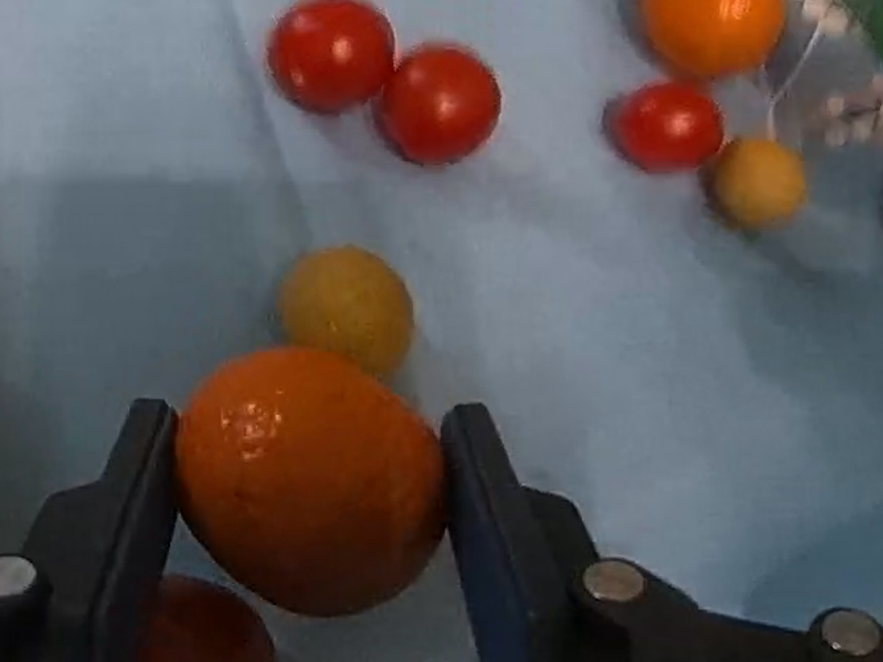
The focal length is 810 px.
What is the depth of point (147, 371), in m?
0.15
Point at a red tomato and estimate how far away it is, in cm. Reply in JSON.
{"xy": [329, 52], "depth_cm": 17.8}
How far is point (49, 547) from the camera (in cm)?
8.3
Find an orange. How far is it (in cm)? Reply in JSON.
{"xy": [306, 469], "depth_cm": 9.8}
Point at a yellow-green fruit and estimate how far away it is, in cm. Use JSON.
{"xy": [343, 303], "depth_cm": 14.4}
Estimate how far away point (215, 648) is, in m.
0.10
